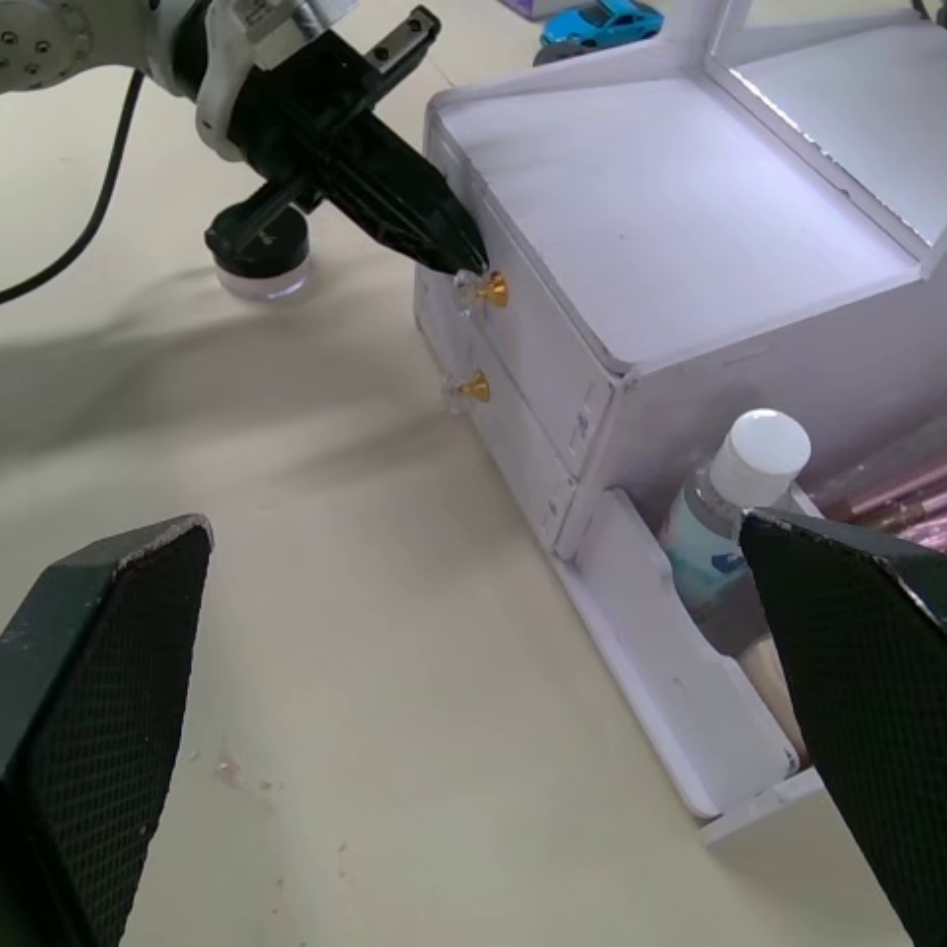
Subtracting the camera distance of the small gold knob located at (474, 389) from that of the white cap located at (764, 454), is the result negative or positive?
Answer: Negative
Suppose someone stood far beyond both objects, looking straight back toward the camera. Which would be nearer to them, the small gold knob located at (474, 389) or the white cap located at (764, 454)?
Answer: The small gold knob
Should a gripper that must stay clear of the small gold knob located at (474, 389) avoid moving right from the white cap located at (764, 454), as seen by the camera?
Answer: No
